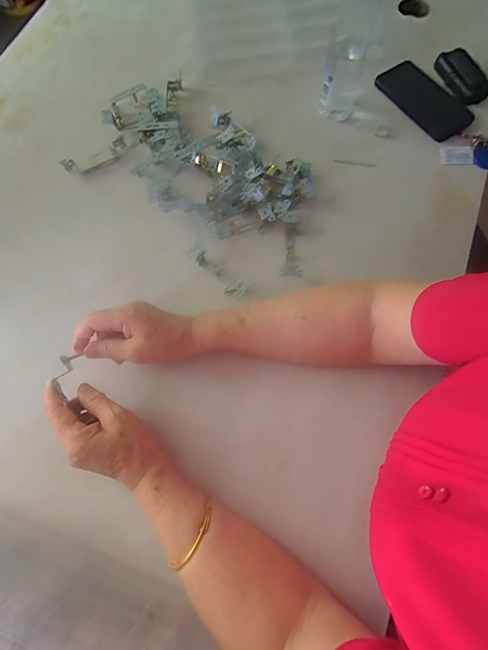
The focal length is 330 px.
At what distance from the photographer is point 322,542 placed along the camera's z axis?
1.130 feet

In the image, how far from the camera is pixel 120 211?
1.656 feet

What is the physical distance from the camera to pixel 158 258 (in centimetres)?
48.5

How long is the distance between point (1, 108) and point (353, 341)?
72.1 cm

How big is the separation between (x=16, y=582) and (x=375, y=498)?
0.35 m

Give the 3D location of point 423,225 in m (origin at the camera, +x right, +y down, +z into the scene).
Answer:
(0.276, -0.153, 0.506)

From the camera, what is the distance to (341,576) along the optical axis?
1.069 feet

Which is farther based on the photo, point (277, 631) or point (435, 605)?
point (277, 631)

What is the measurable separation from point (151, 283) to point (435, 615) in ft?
1.51

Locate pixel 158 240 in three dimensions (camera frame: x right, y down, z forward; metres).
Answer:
(-0.124, -0.123, 0.483)

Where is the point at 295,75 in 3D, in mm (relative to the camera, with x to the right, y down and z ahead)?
(90, -433, 585)

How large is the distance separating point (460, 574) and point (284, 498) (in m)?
0.19

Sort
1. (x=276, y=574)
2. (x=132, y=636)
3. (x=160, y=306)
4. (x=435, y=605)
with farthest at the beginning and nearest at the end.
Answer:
(x=160, y=306) > (x=276, y=574) > (x=132, y=636) > (x=435, y=605)

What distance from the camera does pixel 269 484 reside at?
0.38m

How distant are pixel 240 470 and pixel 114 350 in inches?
8.17

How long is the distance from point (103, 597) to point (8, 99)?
786mm

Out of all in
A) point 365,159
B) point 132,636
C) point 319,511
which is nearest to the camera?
point 132,636

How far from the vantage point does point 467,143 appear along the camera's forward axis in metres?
0.53

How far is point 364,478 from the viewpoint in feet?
1.22

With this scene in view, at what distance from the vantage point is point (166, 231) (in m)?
0.48

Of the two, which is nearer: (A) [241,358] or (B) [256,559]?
(B) [256,559]

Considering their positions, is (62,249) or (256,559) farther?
(62,249)

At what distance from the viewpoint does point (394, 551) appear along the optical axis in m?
0.25
